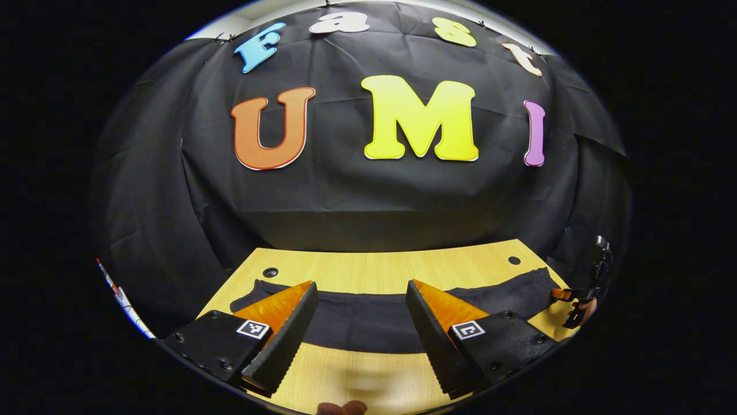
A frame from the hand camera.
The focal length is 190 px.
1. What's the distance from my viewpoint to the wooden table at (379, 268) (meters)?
Estimated at 0.524 m.
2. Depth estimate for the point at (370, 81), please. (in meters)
I'd estimate 0.387 m.
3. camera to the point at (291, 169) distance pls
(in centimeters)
The camera is 49.4 cm from the point at (291, 169).
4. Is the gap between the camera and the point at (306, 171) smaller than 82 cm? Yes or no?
Yes.
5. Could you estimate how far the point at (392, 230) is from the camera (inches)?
Somewhere near 22.2 in.
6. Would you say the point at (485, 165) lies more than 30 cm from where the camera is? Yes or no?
Yes.
